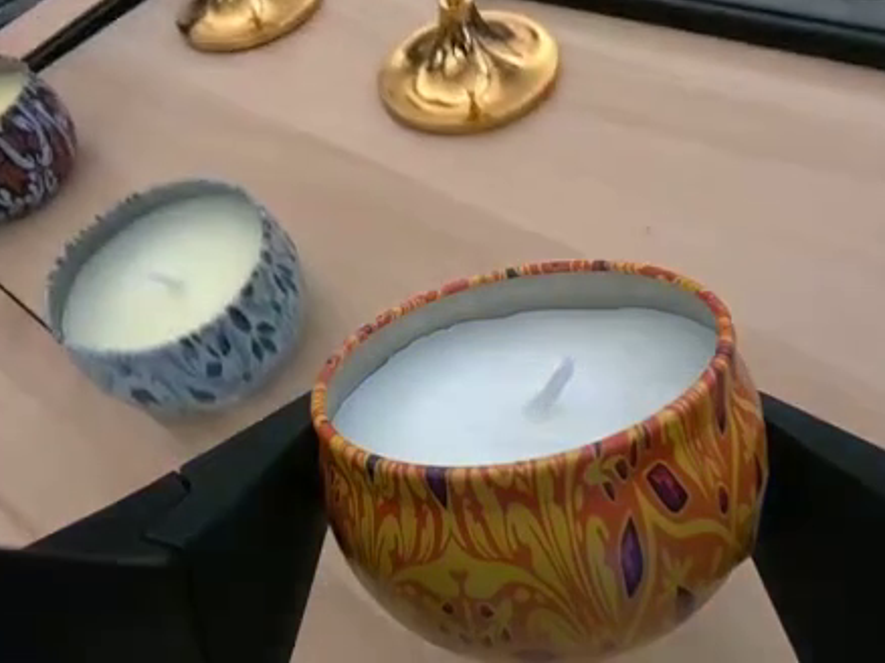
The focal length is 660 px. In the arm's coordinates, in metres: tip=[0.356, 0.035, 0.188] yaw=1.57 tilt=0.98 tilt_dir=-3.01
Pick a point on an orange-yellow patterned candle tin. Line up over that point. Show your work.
Orange-yellow patterned candle tin: at (540, 411)
Where the gripper would land: (522, 414)
Offset right in the picture ~ 0.004 m
Offset up in the picture ~ -0.008 m
Picture right, in the arm's axes = (cos(yaw), sin(yaw)) = (cos(1.57), sin(1.57)) = (0.001, 1.000)
Picture up, in the arm's axes = (-sin(yaw), cos(yaw)) = (-1.000, 0.001)
Move = offset right * picture right + offset up * picture up = 0.004 * (0.001, 1.000) + (-0.008) * (-1.000, 0.001) = (0.008, 0.004) m
Target = tip + move = (0.356, 0.035) + (0.008, 0.004) = (0.364, 0.039) m
Length of the move = sqrt(0.008**2 + 0.004**2) = 0.009 m
Lined up to begin with (within 0.02 m)? 0.009 < 0.02, so yes
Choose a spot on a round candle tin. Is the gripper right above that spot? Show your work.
Round candle tin: at (194, 372)
Where the gripper would land: (522, 414)
Offset right in the picture ~ -0.079 m
Offset up in the picture ~ 0.028 m
Picture right, in the arm's axes = (cos(yaw), sin(yaw)) = (cos(1.57), sin(1.57)) = (0.001, 1.000)
Picture up, in the arm's axes = (-sin(yaw), cos(yaw)) = (-1.000, 0.001)
Move = offset right * picture right + offset up * picture up = -0.079 * (0.001, 1.000) + 0.028 * (-1.000, 0.001) = (-0.028, -0.079) m
Target = tip + move = (0.356, 0.035) + (-0.028, -0.079) = (0.328, -0.044) m
Length of the move = sqrt((-0.028)**2 + (-0.079)**2) = 0.084 m
Lined up (within 0.02 m)? 0.084 >= 0.02, so no
